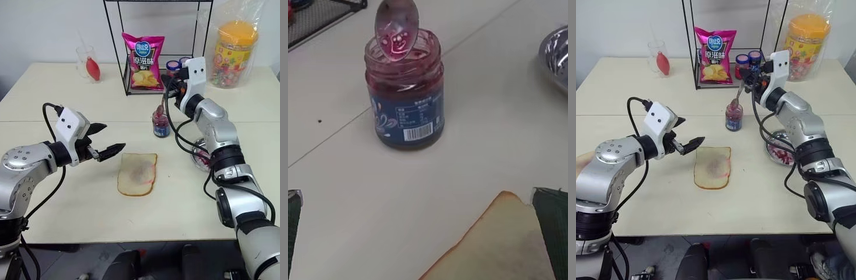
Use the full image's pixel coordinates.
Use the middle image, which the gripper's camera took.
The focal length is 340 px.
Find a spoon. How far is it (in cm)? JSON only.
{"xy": [396, 16], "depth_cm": 20.8}
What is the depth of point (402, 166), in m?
0.27
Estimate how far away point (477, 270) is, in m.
0.19
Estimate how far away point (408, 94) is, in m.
0.23
